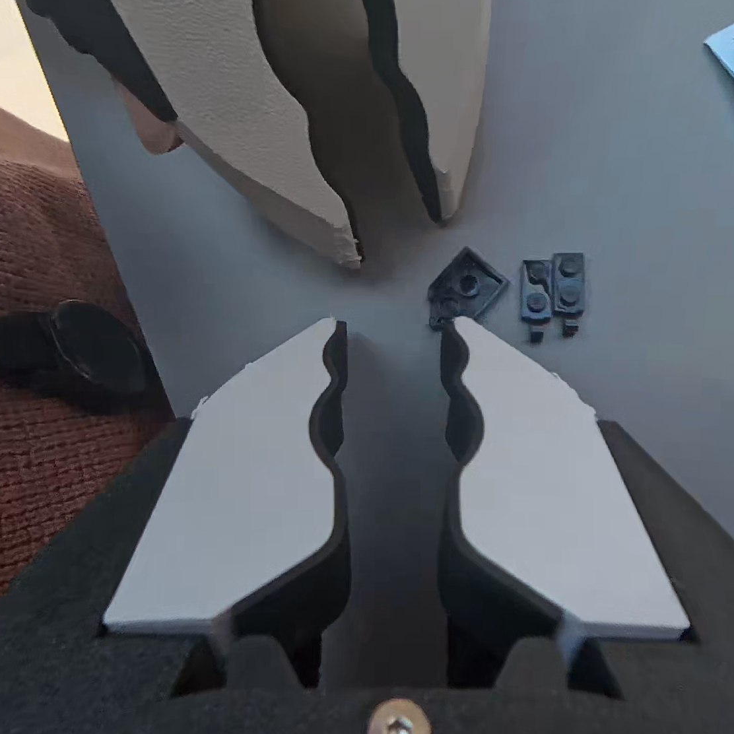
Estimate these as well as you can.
Q1. Guess how far the wedge-shaped black plate at (466, 284) is from the lens. Round it. Use a full sentence.
A1. The camera depth at the wedge-shaped black plate at (466, 284) is 15 cm.

Q2. Please determine whether the point at (218, 394) is closer to the camera than the black clip plate at (569, 298).
A2. Yes.

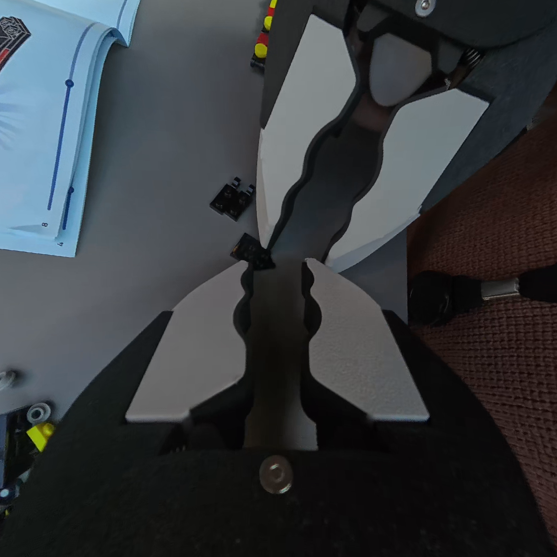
Q3. Guess how far the small black wedge plate at (251, 250) is from the lens. Round it. Use a full sentence.
A3. The camera depth at the small black wedge plate at (251, 250) is 15 cm.

